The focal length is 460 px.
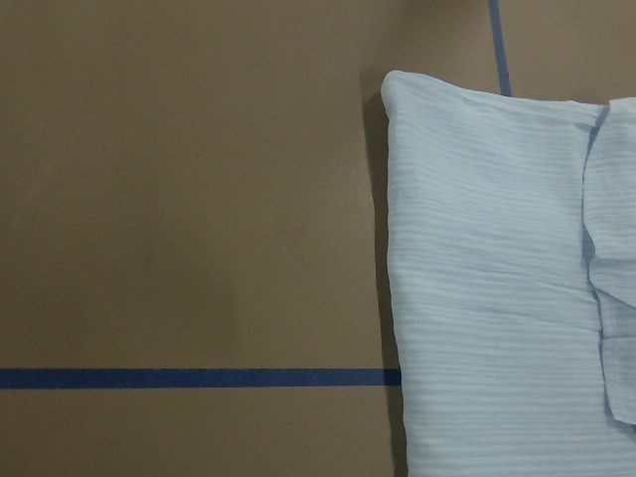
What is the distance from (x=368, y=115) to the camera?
331mm

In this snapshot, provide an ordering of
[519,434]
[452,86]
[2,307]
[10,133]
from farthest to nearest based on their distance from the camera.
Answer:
[452,86], [519,434], [10,133], [2,307]

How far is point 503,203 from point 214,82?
221 mm

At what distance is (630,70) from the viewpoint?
0.430 m

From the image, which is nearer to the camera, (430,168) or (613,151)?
(430,168)

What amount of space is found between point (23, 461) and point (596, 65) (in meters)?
0.514

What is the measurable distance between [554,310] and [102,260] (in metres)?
0.293

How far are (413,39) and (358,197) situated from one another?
0.150 metres

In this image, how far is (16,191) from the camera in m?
0.251

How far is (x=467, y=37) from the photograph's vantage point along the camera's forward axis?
0.382 metres

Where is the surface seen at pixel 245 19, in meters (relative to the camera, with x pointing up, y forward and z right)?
(0.157, 0.326, -0.051)

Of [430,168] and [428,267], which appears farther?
[430,168]

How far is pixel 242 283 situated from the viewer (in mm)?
270

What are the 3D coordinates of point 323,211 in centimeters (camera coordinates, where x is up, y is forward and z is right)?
(1.9, 29.8, 0.3)

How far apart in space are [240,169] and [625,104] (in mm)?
333

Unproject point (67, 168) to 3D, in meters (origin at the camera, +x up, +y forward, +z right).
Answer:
(0.041, 0.262, -0.143)

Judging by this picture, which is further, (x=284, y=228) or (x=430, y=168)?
(x=430, y=168)

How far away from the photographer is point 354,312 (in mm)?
284

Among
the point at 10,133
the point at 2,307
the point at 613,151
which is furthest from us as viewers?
the point at 613,151

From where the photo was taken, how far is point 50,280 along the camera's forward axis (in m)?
0.242

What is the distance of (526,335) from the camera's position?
31.0 cm

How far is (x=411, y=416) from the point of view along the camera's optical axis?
10.74 inches

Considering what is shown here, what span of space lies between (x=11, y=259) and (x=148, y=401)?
103 mm
